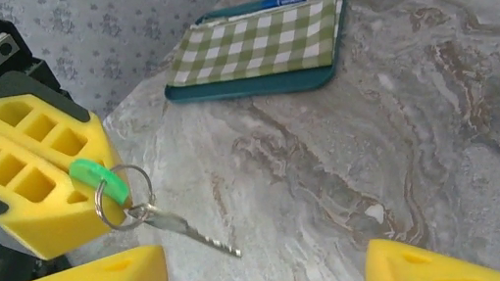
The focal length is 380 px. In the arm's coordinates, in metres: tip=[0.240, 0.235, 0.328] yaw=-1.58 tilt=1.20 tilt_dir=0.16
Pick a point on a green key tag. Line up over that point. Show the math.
Green key tag: at (86, 171)
Going straight down, the gripper lands: below the image
Offset right in the image ≈ -0.062 m
Offset up in the image ≈ 0.038 m
Image right, in the arm's axes = (cos(yaw), sin(yaw)) = (cos(-1.58), sin(-1.58)) = (-0.009, -1.000)
Image up, in the arm's axes = (-sin(yaw), cos(yaw)) = (1.000, -0.009)
Move = offset right × image right + offset up × image up = -0.062 × (-0.009, -1.000) + 0.038 × (1.000, -0.009) = (0.039, 0.062) m
Goal = tip + move = (0.240, 0.235) + (0.039, 0.062) = (0.279, 0.297) m
Length of the move = √(0.039² + 0.062²) = 0.073 m
Lined up already (within 0.02 m)? 0.073 ≥ 0.02, so no
